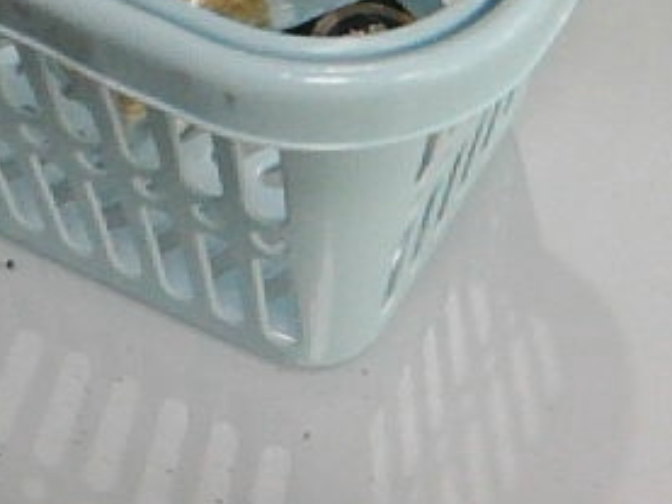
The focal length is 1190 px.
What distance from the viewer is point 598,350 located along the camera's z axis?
16.94 inches

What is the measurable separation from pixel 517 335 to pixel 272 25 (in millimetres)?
171

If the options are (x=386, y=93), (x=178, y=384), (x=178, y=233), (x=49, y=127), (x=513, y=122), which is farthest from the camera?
(x=513, y=122)

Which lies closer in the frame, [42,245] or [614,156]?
[42,245]

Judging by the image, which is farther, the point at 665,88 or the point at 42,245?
the point at 665,88

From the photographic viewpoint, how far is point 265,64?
0.823 feet

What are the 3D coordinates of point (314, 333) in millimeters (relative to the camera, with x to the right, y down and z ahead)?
(-7, 26, 385)

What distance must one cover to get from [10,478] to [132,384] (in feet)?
0.161

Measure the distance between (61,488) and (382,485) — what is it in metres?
0.104

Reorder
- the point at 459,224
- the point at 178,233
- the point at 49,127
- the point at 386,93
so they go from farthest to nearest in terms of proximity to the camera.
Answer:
the point at 459,224 > the point at 178,233 > the point at 49,127 > the point at 386,93

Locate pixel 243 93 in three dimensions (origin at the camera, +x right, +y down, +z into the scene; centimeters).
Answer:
(-1.9, -3.3, 25.2)

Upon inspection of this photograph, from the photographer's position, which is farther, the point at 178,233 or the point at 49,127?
the point at 178,233

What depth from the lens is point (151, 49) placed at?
0.256 meters

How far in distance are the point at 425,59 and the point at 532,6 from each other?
31mm

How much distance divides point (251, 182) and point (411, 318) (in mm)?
130

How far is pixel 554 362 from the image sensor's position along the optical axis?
0.427m

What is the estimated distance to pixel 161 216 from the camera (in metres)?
0.383

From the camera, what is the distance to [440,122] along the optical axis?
0.867 ft

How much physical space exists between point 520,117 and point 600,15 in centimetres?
7.4

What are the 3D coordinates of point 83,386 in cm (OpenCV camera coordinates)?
(-8.5, 4.6, 41.6)

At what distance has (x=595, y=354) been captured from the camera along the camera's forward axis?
0.430 meters

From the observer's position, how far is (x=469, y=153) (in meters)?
0.410

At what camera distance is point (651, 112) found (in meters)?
0.498
